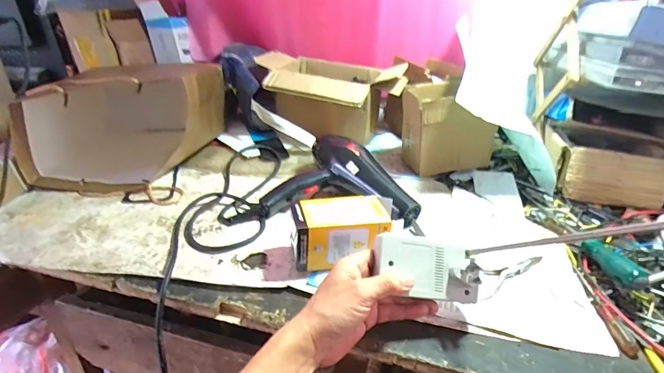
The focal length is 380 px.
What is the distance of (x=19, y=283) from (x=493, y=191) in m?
0.774

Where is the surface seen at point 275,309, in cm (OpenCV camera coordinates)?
(-6.5, 14.1, 43.1)

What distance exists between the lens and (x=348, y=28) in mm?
874

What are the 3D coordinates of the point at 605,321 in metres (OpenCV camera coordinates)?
(0.305, 0.150, 0.421)

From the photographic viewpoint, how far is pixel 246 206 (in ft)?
1.918

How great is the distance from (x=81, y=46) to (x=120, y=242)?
723mm

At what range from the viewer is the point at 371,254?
1.378ft

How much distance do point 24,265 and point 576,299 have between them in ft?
2.265

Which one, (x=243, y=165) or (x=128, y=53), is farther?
(x=128, y=53)

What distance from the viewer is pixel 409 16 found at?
84.2 centimetres

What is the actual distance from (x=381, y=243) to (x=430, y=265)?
2.26 inches

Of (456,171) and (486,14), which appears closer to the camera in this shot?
(456,171)

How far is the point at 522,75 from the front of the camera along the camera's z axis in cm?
85.3

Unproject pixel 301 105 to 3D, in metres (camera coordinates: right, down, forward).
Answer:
(-0.067, -0.175, 0.818)

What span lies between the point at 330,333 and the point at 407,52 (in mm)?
733

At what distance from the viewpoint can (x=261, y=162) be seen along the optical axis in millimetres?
744

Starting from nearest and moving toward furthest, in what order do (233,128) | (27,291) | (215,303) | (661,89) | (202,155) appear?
(215,303), (661,89), (27,291), (202,155), (233,128)

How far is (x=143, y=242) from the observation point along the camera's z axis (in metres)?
0.527

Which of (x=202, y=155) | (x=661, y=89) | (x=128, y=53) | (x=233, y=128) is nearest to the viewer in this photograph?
(x=661, y=89)

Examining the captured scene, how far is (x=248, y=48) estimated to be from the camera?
91.4 cm

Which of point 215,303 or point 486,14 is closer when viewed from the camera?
point 215,303

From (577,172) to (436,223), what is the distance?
254 millimetres

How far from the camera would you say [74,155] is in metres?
0.698
